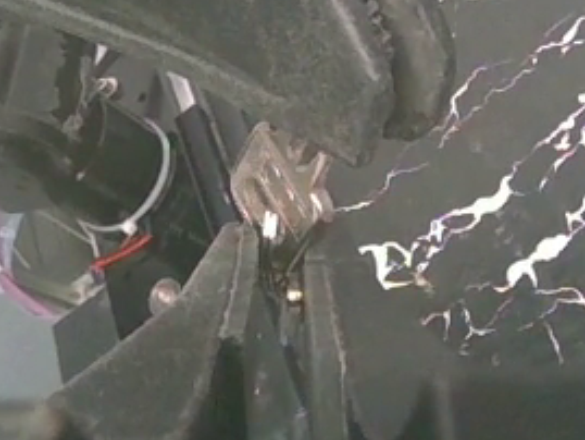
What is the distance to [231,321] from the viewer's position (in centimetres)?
10.2

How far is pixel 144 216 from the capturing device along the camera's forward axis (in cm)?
49.4

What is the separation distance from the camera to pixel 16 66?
40.4cm

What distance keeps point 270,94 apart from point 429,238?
0.990ft

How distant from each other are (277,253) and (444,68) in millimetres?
42

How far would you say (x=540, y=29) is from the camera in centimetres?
41.4

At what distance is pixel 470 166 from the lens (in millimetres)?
411

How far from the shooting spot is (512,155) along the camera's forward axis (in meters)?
0.401

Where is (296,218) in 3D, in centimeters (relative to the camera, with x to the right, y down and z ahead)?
(0.1, 0.0, 13.5)

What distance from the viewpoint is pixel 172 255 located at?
1.600 ft

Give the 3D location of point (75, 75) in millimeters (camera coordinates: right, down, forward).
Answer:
(-97, -65, 418)

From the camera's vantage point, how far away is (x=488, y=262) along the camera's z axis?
391 millimetres

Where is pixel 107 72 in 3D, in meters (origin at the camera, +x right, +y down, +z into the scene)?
(-0.109, -0.087, 0.551)

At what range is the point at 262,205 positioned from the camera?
0.455 feet

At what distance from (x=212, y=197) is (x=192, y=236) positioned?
2.2 centimetres
